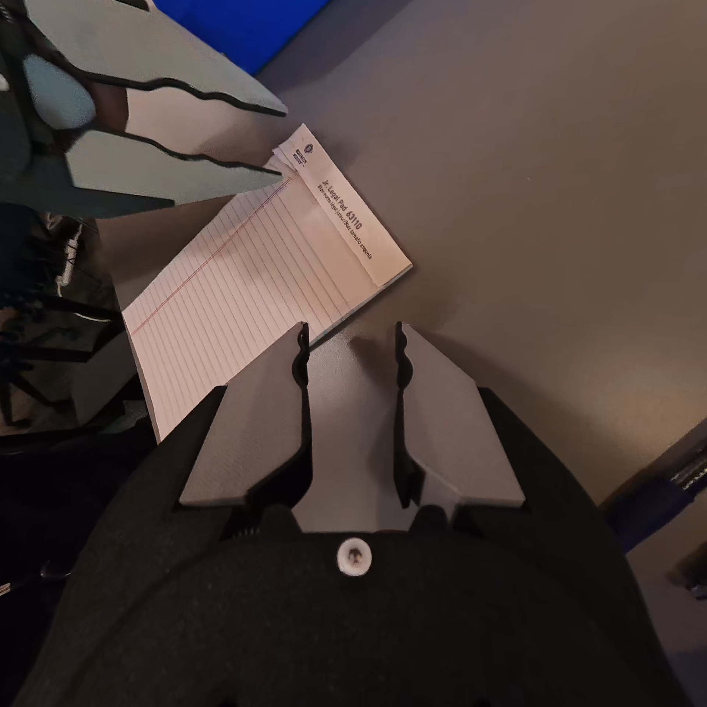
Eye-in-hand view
(1) What depth would a depth sensor at the camera report for the spot at pixel <362, 226>? Give it in cm.
Solution: 17.4
(2) Report the depth value at the spot at pixel <338, 410>. Give it in cm.
Solution: 16.8
(3) Find the depth of the spot at pixel <298, 430>. Give it in cm.
Solution: 7.8
